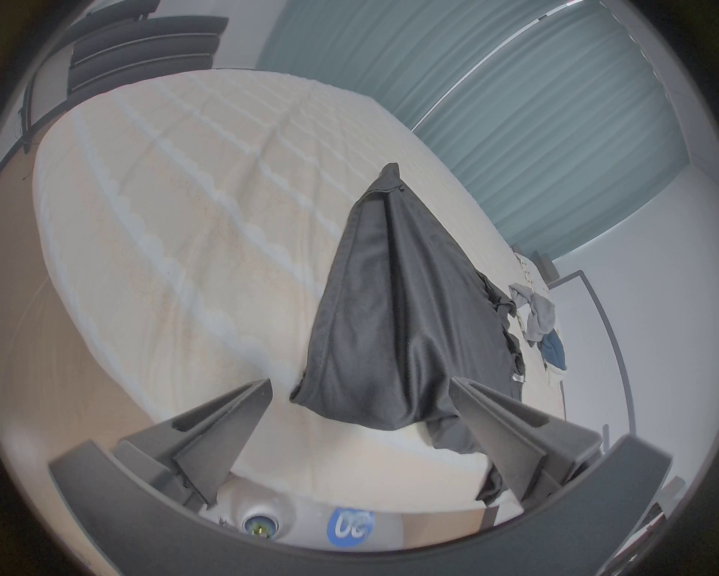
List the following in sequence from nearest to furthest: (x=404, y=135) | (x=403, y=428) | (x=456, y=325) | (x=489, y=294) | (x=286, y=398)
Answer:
(x=286, y=398) → (x=403, y=428) → (x=456, y=325) → (x=489, y=294) → (x=404, y=135)

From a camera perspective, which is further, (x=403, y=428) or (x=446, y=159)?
(x=446, y=159)

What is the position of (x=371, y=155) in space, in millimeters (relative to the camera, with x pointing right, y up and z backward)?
(29, 285, -370)

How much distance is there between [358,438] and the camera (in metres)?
0.126

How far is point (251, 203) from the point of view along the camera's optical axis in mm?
158

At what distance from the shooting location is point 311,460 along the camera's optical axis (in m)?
0.104

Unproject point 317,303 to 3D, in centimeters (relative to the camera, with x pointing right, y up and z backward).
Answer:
(-3.3, -1.3, -15.8)

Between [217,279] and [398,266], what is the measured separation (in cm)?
18.5

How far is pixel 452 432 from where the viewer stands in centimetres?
15.5

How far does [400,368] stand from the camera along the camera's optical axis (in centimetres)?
16.8

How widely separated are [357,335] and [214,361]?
109mm

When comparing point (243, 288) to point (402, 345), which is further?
point (402, 345)

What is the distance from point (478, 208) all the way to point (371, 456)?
1.293 metres

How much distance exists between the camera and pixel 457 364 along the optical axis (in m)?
0.221

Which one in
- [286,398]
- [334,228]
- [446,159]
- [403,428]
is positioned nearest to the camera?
[286,398]

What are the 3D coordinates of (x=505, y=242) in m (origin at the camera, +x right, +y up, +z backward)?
(1.005, 0.306, -1.113)

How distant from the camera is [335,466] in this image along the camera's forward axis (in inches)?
4.30

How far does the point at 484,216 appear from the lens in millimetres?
1023

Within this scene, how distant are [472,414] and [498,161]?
170.6 cm

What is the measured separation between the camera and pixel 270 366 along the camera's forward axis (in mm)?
118

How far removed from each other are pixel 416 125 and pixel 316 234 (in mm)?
1538

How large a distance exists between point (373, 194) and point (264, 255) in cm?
19.9

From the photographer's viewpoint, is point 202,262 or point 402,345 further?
point 402,345
